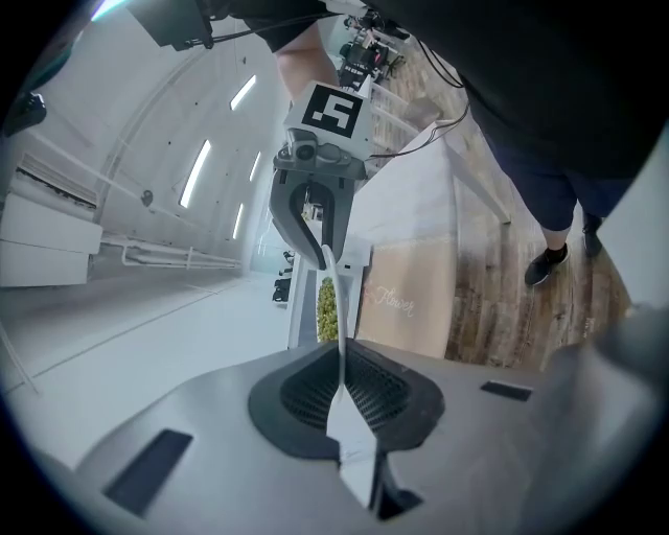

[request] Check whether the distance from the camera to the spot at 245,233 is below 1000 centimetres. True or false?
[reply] true
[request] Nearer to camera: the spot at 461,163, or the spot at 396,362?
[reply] the spot at 396,362
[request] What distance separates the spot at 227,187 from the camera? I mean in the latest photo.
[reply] ~425 centimetres
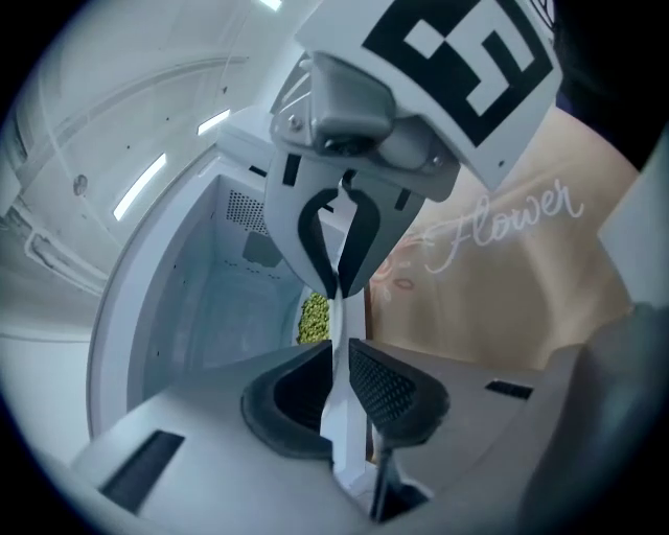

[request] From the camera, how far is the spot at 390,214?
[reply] ~10 centimetres
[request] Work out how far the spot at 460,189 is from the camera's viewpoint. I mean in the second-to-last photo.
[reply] ~30 centimetres
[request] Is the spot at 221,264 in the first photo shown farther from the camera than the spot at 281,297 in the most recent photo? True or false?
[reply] true
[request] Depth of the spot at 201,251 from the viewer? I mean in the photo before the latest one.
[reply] ~376 centimetres
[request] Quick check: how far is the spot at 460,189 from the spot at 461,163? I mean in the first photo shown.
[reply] ~9 centimetres
